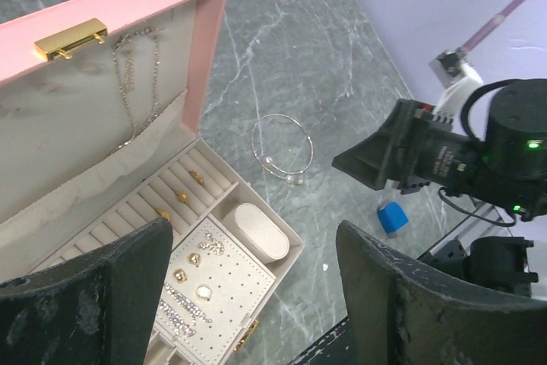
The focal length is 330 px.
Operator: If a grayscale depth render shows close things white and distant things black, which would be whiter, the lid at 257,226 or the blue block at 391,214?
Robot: the lid
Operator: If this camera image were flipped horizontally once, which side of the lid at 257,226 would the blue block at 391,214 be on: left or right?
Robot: left
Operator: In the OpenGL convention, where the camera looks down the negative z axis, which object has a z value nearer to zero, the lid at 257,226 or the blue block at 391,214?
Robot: the lid
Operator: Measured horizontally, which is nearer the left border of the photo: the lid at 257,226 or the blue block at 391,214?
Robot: the lid
